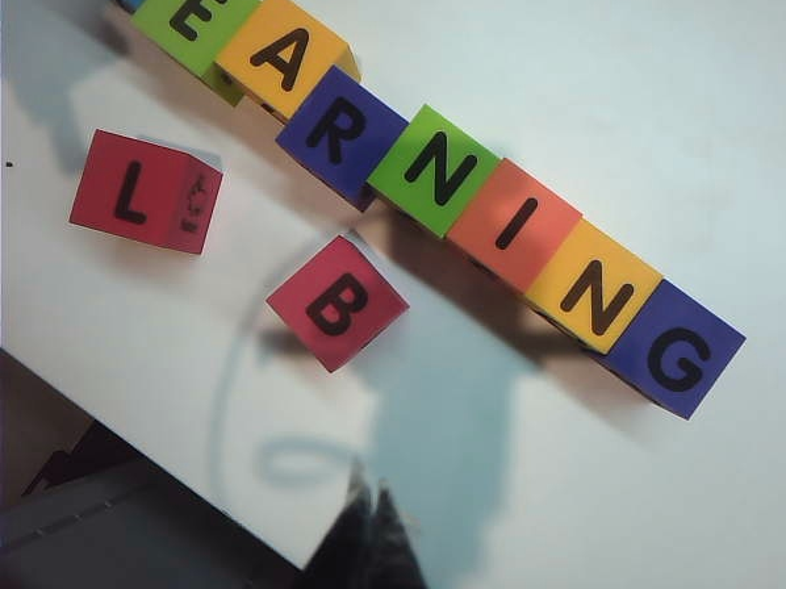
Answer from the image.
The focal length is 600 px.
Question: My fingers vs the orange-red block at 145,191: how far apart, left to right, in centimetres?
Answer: From here, 14.0 cm to the left.

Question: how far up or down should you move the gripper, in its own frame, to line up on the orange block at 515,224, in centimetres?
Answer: It's 5.6 cm down in the gripper's frame.

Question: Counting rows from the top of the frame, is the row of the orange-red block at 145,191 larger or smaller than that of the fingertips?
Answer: The row number is smaller for the orange-red block at 145,191.

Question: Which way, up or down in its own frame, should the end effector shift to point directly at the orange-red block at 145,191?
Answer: Move the gripper down.

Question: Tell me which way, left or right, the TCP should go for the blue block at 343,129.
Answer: Left, as far as I can tell.

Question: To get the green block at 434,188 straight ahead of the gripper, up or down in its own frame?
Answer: Move the gripper down.

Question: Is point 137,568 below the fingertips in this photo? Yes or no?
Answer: Yes.

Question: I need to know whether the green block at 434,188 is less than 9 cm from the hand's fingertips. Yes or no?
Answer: No.

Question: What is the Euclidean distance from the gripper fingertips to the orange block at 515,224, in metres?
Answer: Close to 0.222 m.

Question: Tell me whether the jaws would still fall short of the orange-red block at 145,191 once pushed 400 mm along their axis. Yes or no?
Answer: No.

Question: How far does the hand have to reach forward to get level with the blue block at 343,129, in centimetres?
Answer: About 23.6 cm along the axis.

